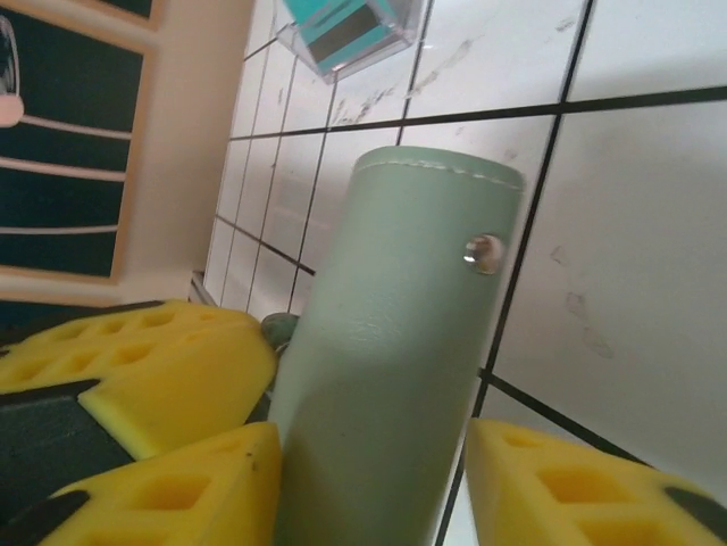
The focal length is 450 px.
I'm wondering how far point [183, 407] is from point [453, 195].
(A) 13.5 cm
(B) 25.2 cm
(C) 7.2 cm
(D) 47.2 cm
C
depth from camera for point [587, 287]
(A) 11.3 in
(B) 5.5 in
B
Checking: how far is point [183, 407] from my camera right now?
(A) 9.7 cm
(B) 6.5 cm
A
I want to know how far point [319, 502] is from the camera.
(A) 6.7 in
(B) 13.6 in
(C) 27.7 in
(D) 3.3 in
D
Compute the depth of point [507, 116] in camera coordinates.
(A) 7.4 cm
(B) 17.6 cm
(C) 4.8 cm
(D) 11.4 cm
B
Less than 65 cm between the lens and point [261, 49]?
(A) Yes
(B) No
A
